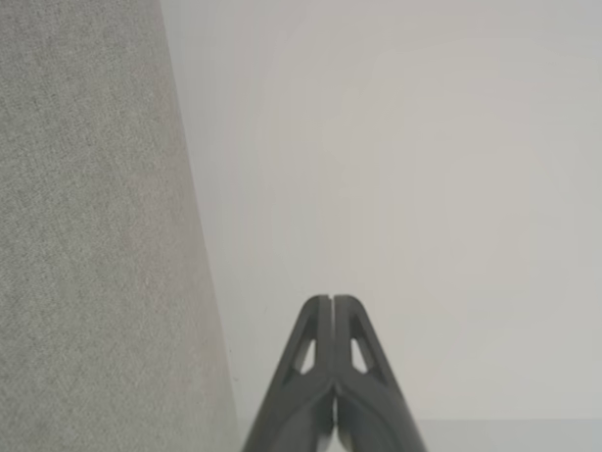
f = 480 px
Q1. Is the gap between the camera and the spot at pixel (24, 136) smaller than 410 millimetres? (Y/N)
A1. Y

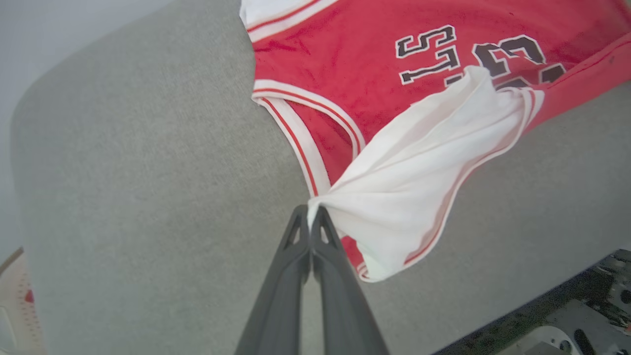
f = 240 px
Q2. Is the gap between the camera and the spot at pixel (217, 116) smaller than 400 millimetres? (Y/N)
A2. Y

